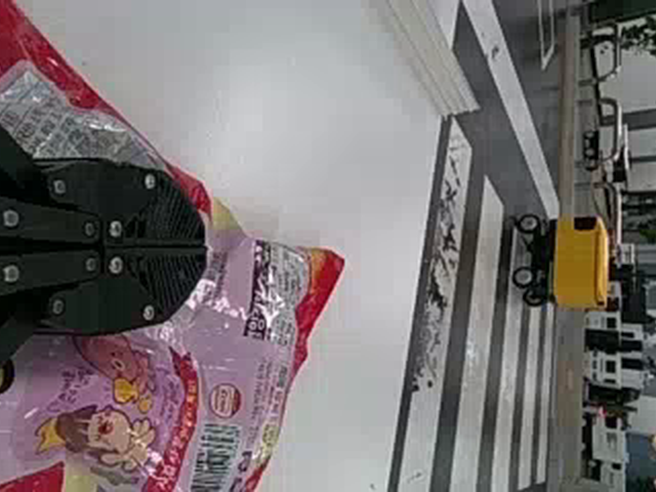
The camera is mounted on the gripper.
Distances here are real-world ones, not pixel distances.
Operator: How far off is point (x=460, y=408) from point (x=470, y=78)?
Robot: That's roughly 2.17 metres.
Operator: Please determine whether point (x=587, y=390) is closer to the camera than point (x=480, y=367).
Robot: No
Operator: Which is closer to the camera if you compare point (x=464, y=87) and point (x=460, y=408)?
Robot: Point (x=464, y=87) is nearer.
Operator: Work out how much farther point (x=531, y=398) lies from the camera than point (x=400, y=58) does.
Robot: 3.97 metres farther.
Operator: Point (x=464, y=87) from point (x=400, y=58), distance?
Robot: About 0.10 metres apart.
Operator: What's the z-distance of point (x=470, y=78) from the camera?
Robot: 2.98 metres or so.
